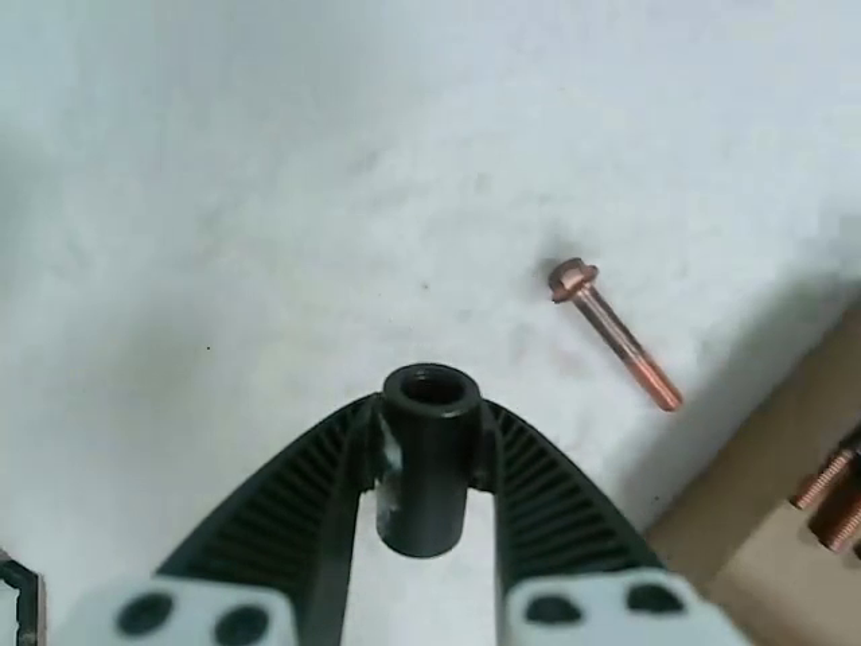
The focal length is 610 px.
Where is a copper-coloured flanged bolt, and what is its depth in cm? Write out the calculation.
Position in the image: (612, 335)
Edge pixels: (556, 266), (669, 378)
Span in the image = sqrt((669 - 556)**2 + (378 - 266)**2) = 159 px
Real span ~ 6.4 cm
Distance from the camera = focal length * real span / span in the image = 610 * 6.4 / 159 = 24.6 cm
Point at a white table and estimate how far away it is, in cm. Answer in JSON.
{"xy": [203, 162], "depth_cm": 22.9}
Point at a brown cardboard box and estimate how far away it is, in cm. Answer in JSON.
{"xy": [754, 491], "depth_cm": 21.4}
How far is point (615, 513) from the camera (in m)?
0.10
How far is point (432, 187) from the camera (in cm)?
23.0
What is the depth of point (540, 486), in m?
0.10
